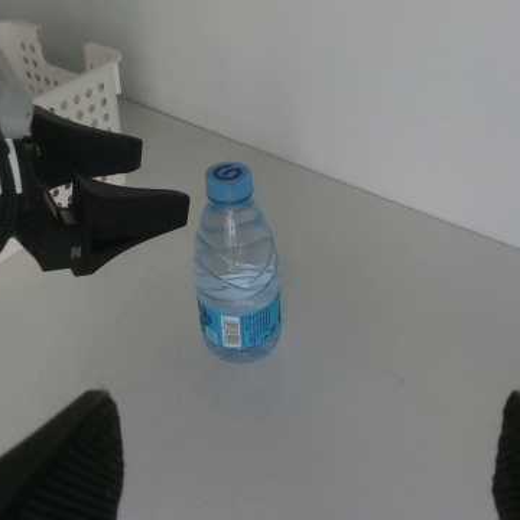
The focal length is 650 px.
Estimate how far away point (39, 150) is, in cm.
39.4
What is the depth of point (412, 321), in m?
0.565
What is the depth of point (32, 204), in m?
0.331
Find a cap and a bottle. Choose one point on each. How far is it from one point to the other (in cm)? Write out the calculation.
Cap: pixel (230, 188), depth ~ 43.2 cm
Bottle: pixel (237, 269), depth ~ 46.1 cm
Difference in the image plane ~ 5.4 cm
Depth difference = 46.1 - 43.2 = 2.9 cm
Straight-line distance = sqrt(difference in the image plane**2 + depth difference**2) = sqrt(5.4**2 + 2.9**2) = 6.1 cm
